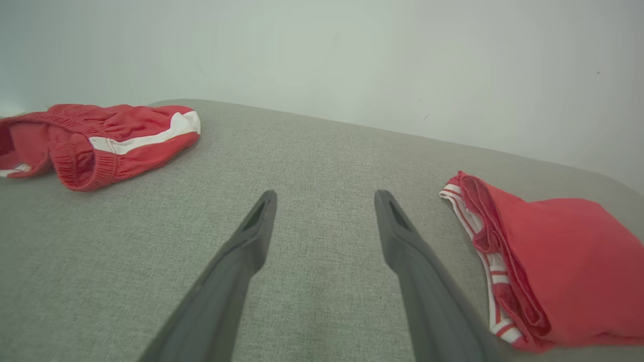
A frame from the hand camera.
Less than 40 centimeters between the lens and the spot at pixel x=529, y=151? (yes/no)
No
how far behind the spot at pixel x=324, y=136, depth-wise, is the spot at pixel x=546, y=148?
27.6 centimeters behind.
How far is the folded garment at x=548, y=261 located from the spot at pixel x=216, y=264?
~26.1 centimeters
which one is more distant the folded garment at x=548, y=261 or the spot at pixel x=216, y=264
The folded garment at x=548, y=261 is more distant.
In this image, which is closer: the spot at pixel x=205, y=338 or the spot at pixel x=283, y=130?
Going with the spot at pixel x=205, y=338.
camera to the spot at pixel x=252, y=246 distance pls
The spot at pixel x=252, y=246 sits about 8.2 centimeters away.
